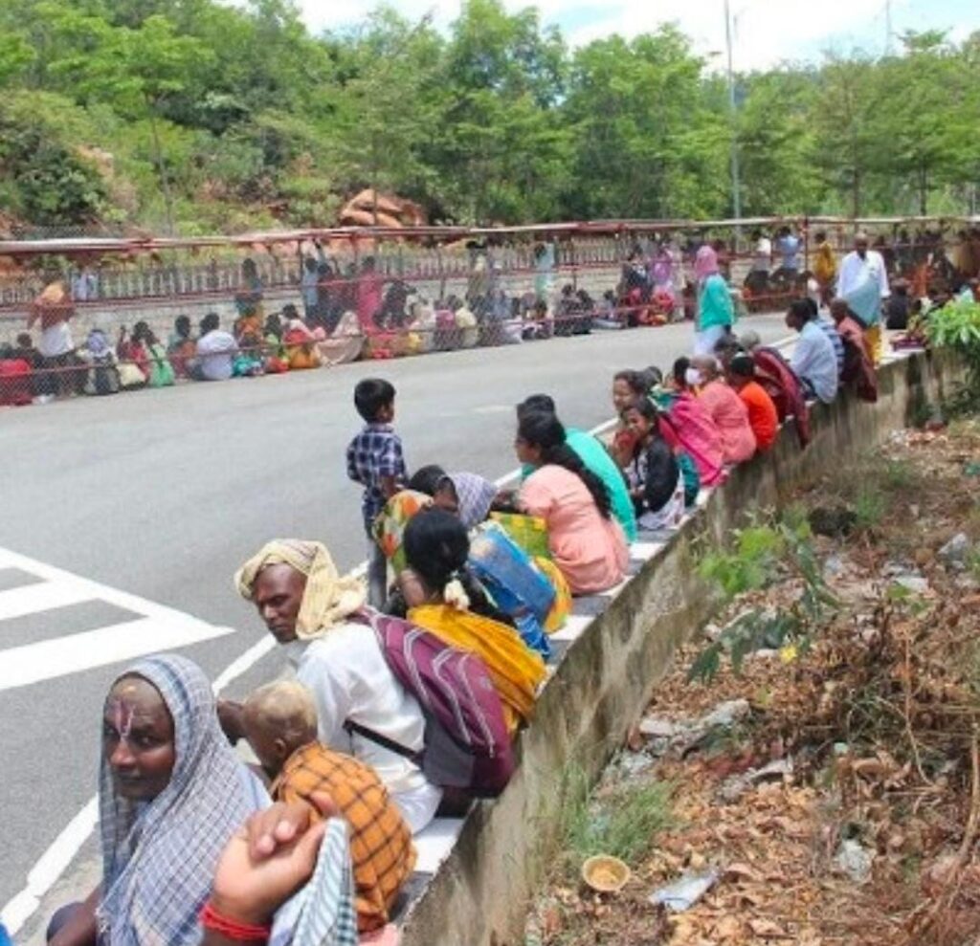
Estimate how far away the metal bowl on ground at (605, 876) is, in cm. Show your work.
Opposite edges: (580, 873), (630, 873)
True span: about 19.0 cm
Apparent span = 630 - 580 = 50 px
Focal length: about 1400 px
Depth = focal length * true span / apparent span = 1400 * 19.0 / 50 = 532.0 cm
